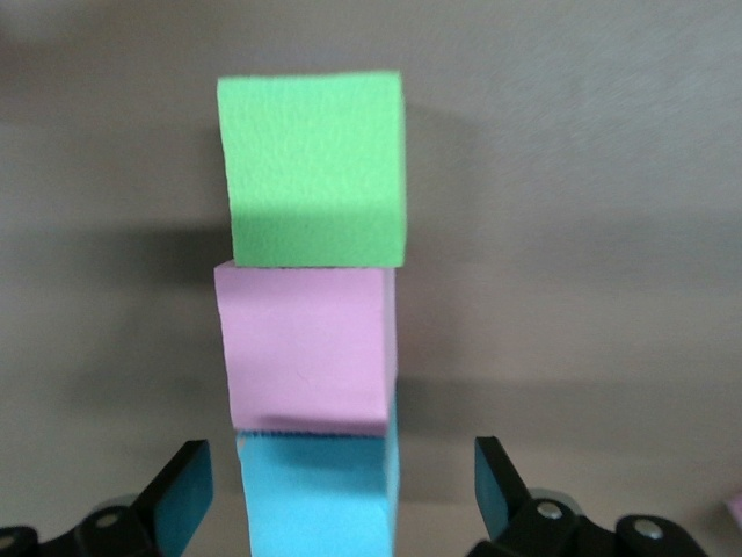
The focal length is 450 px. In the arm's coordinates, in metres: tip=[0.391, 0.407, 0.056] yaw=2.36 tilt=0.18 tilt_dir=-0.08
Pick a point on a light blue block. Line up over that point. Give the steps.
Light blue block: at (319, 499)
Where the gripper would land: (344, 443)
Error right in the picture ≈ -0.006 m
Error up in the picture ≈ -0.012 m
Picture right, in the arm's axes = (cos(yaw), sin(yaw)) = (cos(2.36), sin(2.36)) = (-0.710, 0.704)
Picture up, in the arm's axes = (-sin(yaw), cos(yaw)) = (-0.704, -0.710)
Move = error right × picture right + error up × picture up = -0.006 × (-0.710, 0.704) + (-0.012) × (-0.704, -0.710) = (0.013, 0.004) m
New position = tip + move = (0.391, 0.407) + (0.013, 0.004) = (0.404, 0.411) m
Length of the move = √(0.013² + 0.004²) = 0.014 m
Already lined up (within 0.02 m)? 0.014 < 0.02, so yes
